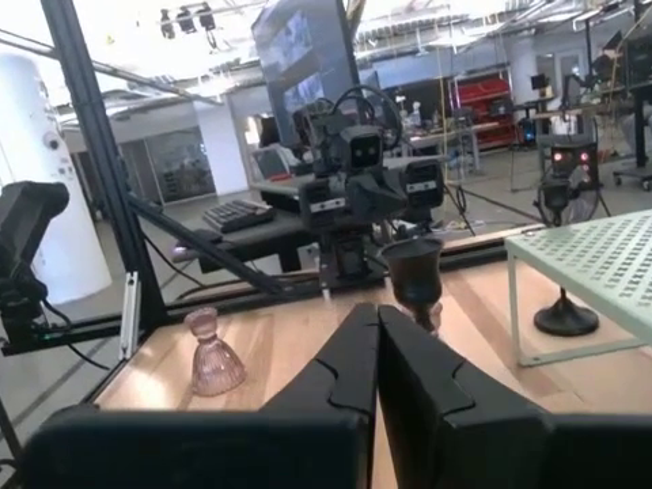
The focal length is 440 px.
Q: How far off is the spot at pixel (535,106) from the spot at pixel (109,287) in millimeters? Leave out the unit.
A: 4520
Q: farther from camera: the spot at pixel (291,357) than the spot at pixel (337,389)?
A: yes
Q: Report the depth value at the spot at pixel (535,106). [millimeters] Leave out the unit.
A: 4620
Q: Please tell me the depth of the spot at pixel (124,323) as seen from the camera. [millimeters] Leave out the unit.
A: 709
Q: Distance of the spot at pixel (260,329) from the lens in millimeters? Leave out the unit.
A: 684
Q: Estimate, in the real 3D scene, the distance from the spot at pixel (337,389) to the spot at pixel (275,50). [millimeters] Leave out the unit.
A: 1540
